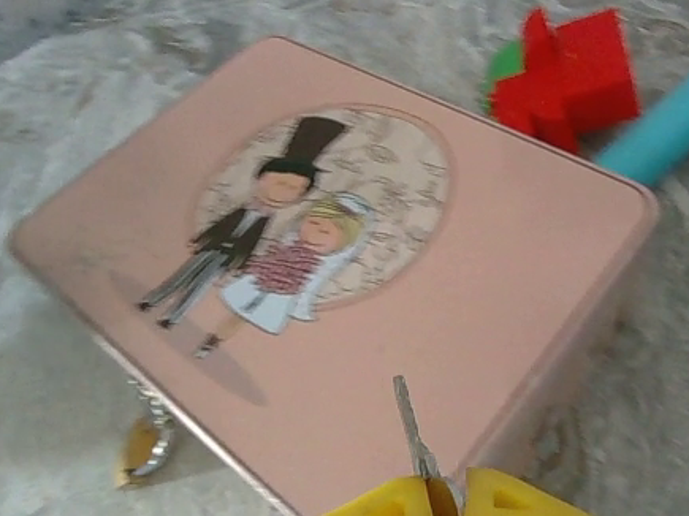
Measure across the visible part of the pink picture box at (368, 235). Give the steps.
Actual size ≈ 17.6 cm
Edge pixels: (196, 433), (473, 116)
Size in the image = √((473 − 196)² + (433 − 116)²) = 421 px
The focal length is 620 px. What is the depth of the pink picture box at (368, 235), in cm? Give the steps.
Depth = focal length × actual size / size in the image = 620 × 17.6 / 421 = 25.9 cm
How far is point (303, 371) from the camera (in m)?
0.224
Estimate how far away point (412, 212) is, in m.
0.257
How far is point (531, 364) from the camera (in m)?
0.212
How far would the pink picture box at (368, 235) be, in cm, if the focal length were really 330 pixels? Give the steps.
Depth = focal length × actual size / size in the image = 330 × 17.6 / 421 = 13.8 cm
